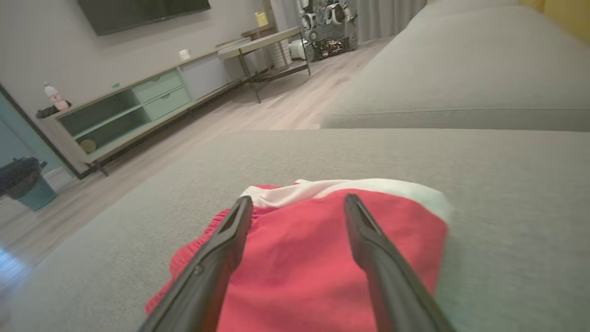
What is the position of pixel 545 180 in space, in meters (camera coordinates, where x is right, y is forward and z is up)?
(0.201, 0.174, 0.003)

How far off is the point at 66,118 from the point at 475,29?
2.25 meters

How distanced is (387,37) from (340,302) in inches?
148.96

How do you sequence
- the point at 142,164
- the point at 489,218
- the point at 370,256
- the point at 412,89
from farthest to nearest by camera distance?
the point at 142,164
the point at 412,89
the point at 489,218
the point at 370,256

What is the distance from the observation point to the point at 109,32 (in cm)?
172.9

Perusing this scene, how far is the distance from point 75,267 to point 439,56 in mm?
807

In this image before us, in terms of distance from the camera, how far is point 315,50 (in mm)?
2940

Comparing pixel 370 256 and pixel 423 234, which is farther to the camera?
pixel 423 234

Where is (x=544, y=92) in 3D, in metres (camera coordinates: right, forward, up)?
(0.397, 0.340, 0.147)

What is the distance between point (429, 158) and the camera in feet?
0.78

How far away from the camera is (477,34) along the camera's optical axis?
61.0cm

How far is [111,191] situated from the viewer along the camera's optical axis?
1.37 metres

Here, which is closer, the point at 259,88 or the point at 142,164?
the point at 142,164

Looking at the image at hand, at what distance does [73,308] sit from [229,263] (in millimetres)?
281

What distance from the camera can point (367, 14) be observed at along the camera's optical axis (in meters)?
2.99

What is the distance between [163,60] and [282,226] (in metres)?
2.65

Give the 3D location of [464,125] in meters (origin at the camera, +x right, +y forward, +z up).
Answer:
(0.296, 0.391, 0.103)

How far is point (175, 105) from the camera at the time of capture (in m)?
2.02

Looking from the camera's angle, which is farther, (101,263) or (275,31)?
(275,31)

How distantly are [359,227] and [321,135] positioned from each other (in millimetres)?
306

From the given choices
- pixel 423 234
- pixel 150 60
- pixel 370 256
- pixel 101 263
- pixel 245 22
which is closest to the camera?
pixel 370 256

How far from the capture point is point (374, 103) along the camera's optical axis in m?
0.49

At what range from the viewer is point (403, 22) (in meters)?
2.87
